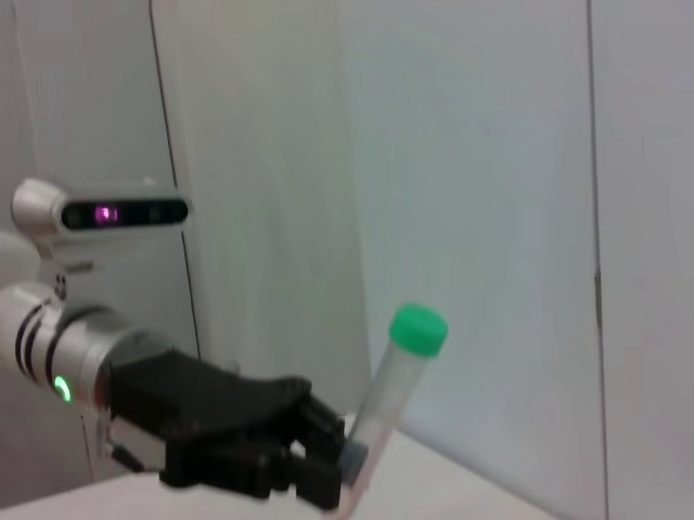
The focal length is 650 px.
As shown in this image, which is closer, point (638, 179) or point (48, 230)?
point (48, 230)

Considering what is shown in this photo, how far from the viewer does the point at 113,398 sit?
0.33 meters

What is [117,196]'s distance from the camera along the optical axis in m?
0.34

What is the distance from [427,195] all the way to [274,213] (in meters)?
0.48

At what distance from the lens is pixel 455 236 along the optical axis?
66.6 centimetres

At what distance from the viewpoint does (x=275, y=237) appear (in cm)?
114.1

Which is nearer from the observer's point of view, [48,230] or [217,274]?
[48,230]

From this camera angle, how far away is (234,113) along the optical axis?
1.20 metres

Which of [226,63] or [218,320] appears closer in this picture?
[226,63]

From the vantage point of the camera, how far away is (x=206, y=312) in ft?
5.21

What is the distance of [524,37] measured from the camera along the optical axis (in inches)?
21.67

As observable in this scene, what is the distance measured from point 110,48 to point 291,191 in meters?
0.70

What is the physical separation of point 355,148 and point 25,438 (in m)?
1.17

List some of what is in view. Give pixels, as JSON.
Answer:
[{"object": "tube", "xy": [393, 386]}]

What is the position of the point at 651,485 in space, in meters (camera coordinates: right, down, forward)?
(0.225, 0.170, 0.503)

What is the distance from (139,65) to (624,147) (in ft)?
4.14

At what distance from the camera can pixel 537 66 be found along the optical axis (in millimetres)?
542

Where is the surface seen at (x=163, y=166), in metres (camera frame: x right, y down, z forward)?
(-0.442, -0.222, 1.524)
